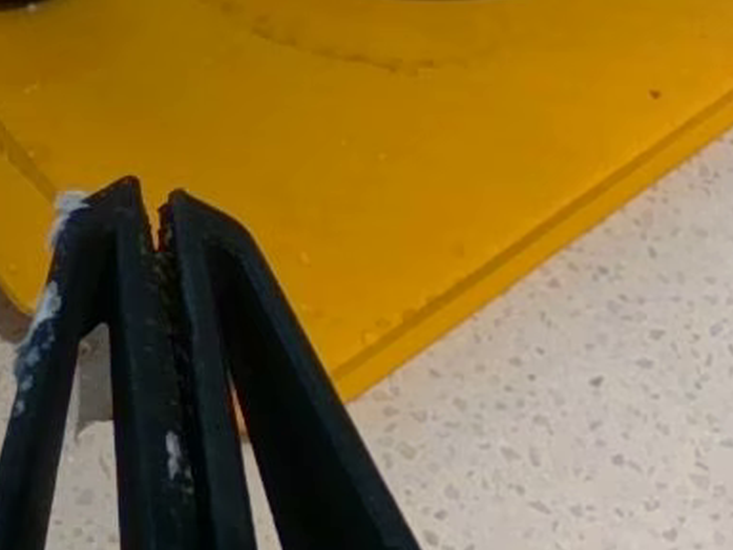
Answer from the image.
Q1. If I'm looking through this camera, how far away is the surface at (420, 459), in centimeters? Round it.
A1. 34 cm

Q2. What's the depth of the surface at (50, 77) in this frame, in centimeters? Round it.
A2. 37 cm

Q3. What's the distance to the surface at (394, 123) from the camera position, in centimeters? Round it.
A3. 39 cm

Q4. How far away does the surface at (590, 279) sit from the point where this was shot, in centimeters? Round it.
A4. 38 cm

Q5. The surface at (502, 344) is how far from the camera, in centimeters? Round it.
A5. 36 cm

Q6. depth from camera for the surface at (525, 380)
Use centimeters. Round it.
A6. 36 cm

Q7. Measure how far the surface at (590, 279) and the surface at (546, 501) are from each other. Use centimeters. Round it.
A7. 7 cm

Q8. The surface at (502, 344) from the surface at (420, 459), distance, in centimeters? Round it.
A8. 4 cm

